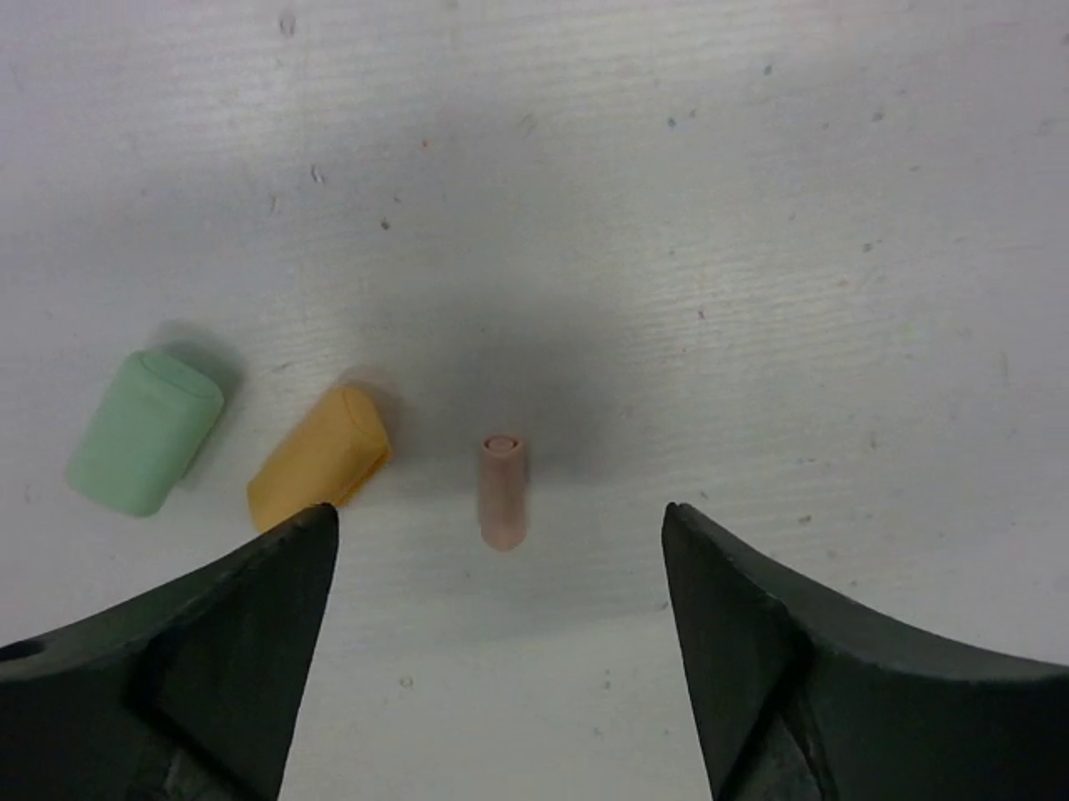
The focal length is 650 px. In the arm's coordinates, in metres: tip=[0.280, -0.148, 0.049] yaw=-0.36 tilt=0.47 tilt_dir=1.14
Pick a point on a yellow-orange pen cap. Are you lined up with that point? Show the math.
Yellow-orange pen cap: pixel (336, 449)
Going straight down, the gripper lands at: (508, 453)
Gap right in the picture: about -0.043 m
Gap up in the picture: about 0.008 m
Picture right, in the arm's axes = (cos(yaw), sin(yaw)) = (cos(-0.36), sin(-0.36)) = (0.936, -0.352)
Picture up, in the arm's axes = (-sin(yaw), cos(yaw)) = (0.352, 0.936)
Move = gap right * picture right + gap up * picture up = -0.043 * (0.936, -0.352) + 0.008 * (0.352, 0.936) = (-0.037, 0.023) m
Goal = tip + move = (0.280, -0.148) + (-0.037, 0.023) = (0.243, -0.125) m
Length of the move = sqrt((-0.037)^2 + 0.023^2) = 0.044 m
Lined up (within 0.02 m)? 0.044 >= 0.02, so no
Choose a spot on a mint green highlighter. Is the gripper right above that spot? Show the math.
Mint green highlighter: pixel (161, 408)
Going straight down, the gripper lands at: (508, 453)
Gap right in the picture: about -0.082 m
Gap up in the picture: about 0.019 m
Picture right, in the arm's axes = (cos(yaw), sin(yaw)) = (cos(-0.36), sin(-0.36)) = (0.936, -0.352)
Picture up, in the arm's axes = (-sin(yaw), cos(yaw)) = (0.352, 0.936)
Move = gap right * picture right + gap up * picture up = -0.082 * (0.936, -0.352) + 0.019 * (0.352, 0.936) = (-0.070, 0.047) m
Goal = tip + move = (0.280, -0.148) + (-0.070, 0.047) = (0.210, -0.101) m
Length of the move = sqrt((-0.070)^2 + 0.047^2) = 0.084 m
Lined up (within 0.02 m)? 0.084 >= 0.02, so no
